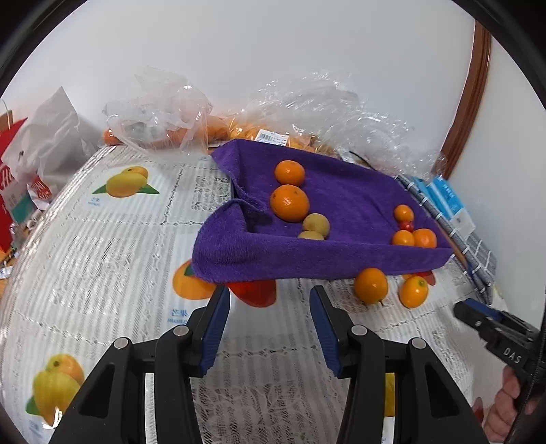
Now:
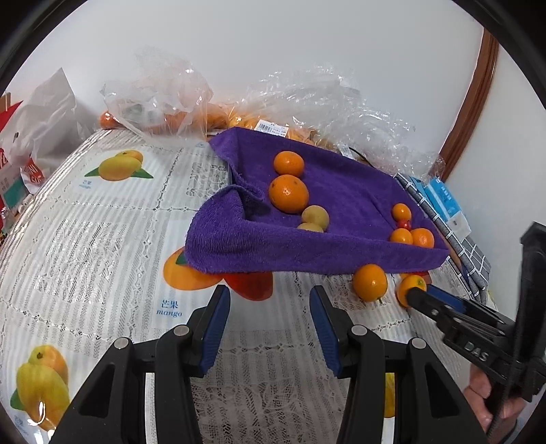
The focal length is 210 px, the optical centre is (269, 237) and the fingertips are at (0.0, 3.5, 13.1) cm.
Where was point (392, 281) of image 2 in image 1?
[395, 282]
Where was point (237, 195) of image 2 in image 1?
[239, 208]
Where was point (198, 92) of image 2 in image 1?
[197, 107]
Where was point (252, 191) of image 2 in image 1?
[253, 203]
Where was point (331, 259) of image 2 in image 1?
[332, 264]
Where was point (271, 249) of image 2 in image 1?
[273, 259]
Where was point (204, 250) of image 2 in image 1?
[210, 262]
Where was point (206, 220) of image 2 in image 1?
[210, 233]
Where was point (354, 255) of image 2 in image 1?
[355, 260]
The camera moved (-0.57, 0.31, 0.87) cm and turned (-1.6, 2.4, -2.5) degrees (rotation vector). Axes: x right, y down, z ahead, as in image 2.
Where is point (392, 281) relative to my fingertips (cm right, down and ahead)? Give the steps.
In image 1: (395, 282)
Lens distortion: large, but it mostly cancels out here
Without the rotation = (395, 282) rotated by (1.6, -2.4, 2.5) degrees = (381, 280)
Disparity in x = 381 − 392 = -11 px
Pixels from centre = 381 − 269 = 112 px
Depth = (focal length × move right − pixels from centre × move ahead) / disparity = (210 × (-0.57) − 112 × 0.87) / (-11) = (-119.7 − 97.44) / (-11) = -217.14 / (-11) = 19.7 cm
Right of the camera ≈ 13.4 cm
Down from the camera ≈ 4.8 cm
Offset = (right, down, depth) − fingertips = (13.4, 4.8, 19.7) − (0.0, 3.5, 13.1) = (13.4, 1.3, 6.6) cm
Between the fingers? no
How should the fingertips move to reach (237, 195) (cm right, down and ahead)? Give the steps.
In image 1: (239, 208)
Lens distortion: small
Without the rotation = (239, 208) rotated by (1.6, -2.4, 2.5) degrees = (231, 200)
Disparity in x = 231 − 237 = -6 px, too small to triangulate
Depth ≈ 15.6 cm
Right of the camera = (x − centre x) × depth / focal length = (237 − 269) × 15.6 / 210 = -2.4 cm
Down from the camera = (y − centre y) × depth / focal length = (195 − 237) × 15.6 / 210 = -3.1 cm
Offset = (right, down, depth) − fingertips = (-2.4, -3.1, 15.6) − (0.0, 3.5, 13.1) = (-2.4, -6.6, 2.5) cm
Between the fingers? no
